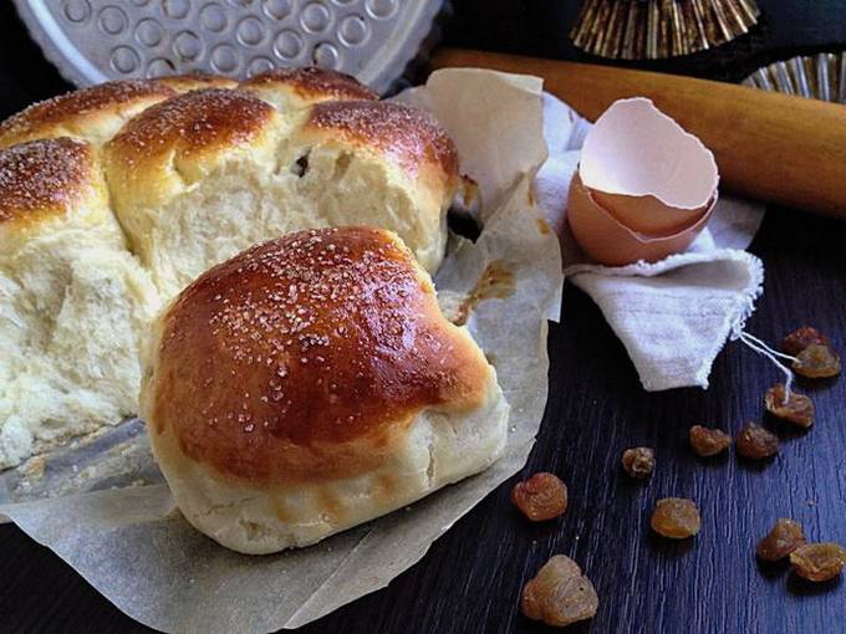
The distance between the camera and the cracked eggshell located at x=618, y=234 comes out to 43.4 cm.
The spot at pixel x=361, y=26 appears at a camera distance of 52.7 cm.
Measured from the camera, the closer of the white cloth napkin and the raisin located at x=559, y=594 is the raisin.
The distance between the lens and the bread loaf located at x=314, y=389 is 35.1 cm.
Measured from the camera, the spot at pixel x=297, y=296 is 36.5 cm away.
